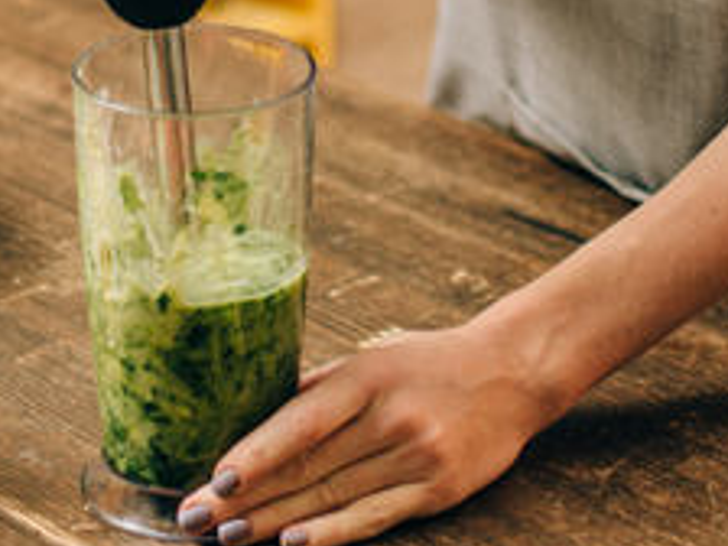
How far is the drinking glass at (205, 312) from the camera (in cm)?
85.7
